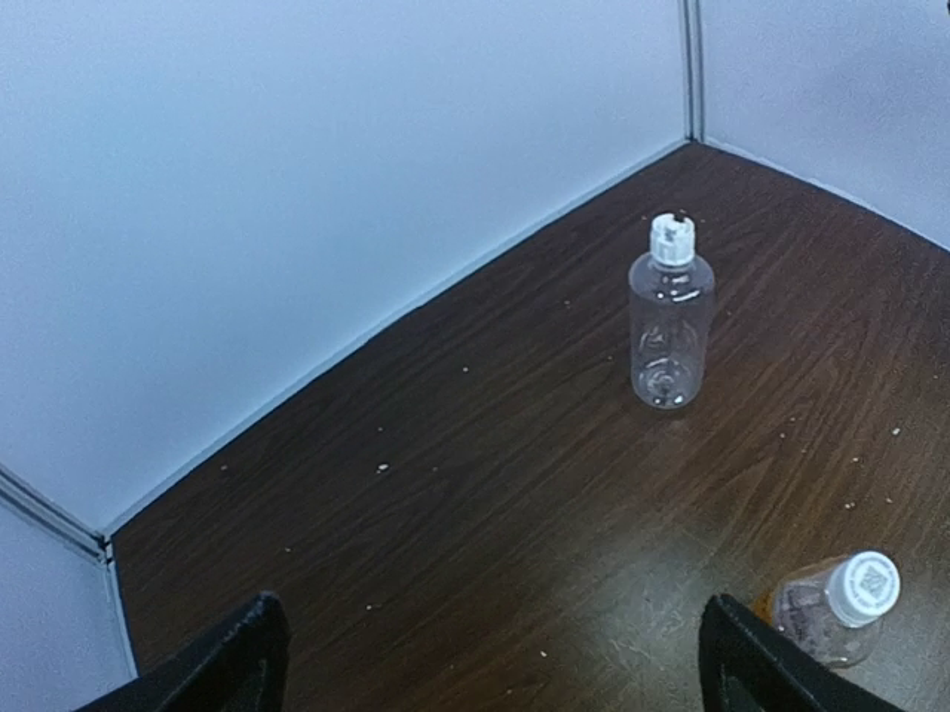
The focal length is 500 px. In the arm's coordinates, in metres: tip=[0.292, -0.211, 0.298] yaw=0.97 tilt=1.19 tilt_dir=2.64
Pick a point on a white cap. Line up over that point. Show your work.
White cap: at (866, 582)
Where the gripper would land: below the picture
Error right in the picture ≈ 0.137 m
Error up in the picture ≈ 0.018 m
Picture right, in the arm's axes = (cos(yaw), sin(yaw)) = (cos(0.97), sin(0.97)) = (0.565, 0.825)
Picture up, in the arm's axes = (-sin(yaw), cos(yaw)) = (-0.825, 0.565)
Move = error right * picture right + error up * picture up = 0.137 * (0.565, 0.825) + 0.018 * (-0.825, 0.565) = (0.063, 0.123) m
Goal = tip + move = (0.292, -0.211) + (0.063, 0.123) = (0.355, -0.088) m
Distance to move = sqrt(0.063^2 + 0.123^2) = 0.138 m
Lined up to begin with (within 0.02 m)? 0.138 >= 0.02, so no
